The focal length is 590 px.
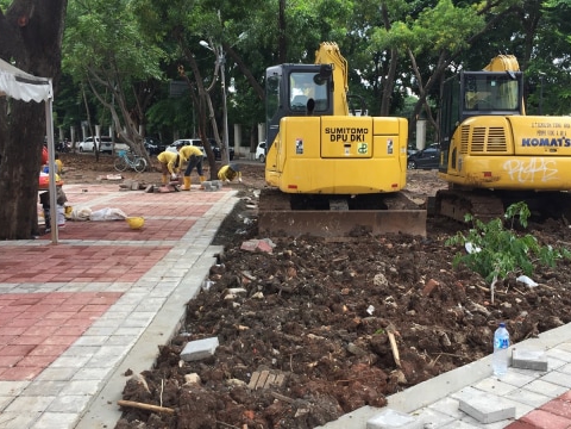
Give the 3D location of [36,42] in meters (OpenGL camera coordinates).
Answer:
(-3.43, 2.37, -8.24)

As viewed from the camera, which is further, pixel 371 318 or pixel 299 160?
pixel 299 160

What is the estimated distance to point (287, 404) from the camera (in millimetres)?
3333

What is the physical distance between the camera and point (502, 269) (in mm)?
5302

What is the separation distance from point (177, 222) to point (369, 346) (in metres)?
6.41

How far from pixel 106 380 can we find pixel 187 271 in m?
2.71

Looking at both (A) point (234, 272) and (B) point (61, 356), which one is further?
(A) point (234, 272)

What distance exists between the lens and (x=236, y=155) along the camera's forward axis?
42064 mm

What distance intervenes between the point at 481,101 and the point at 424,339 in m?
6.75

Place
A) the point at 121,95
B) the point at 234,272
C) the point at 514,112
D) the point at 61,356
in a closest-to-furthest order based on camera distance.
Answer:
the point at 61,356
the point at 234,272
the point at 514,112
the point at 121,95

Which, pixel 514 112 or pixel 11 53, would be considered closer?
pixel 11 53

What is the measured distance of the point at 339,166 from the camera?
321 inches

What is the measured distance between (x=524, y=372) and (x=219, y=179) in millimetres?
15509

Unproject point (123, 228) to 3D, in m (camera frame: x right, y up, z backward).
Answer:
(-2.58, -0.22, -9.46)

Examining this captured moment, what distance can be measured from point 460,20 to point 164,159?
978 centimetres

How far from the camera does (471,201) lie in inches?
360

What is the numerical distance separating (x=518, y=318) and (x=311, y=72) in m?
5.21

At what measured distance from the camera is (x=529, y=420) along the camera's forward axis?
3.22 metres

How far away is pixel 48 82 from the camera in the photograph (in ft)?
24.6

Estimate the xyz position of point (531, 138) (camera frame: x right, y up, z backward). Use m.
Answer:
(3.60, 1.11, -8.45)

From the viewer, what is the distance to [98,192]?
1620 centimetres

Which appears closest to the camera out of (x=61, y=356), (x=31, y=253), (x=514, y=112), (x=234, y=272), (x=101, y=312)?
(x=61, y=356)

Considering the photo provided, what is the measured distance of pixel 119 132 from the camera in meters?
26.8
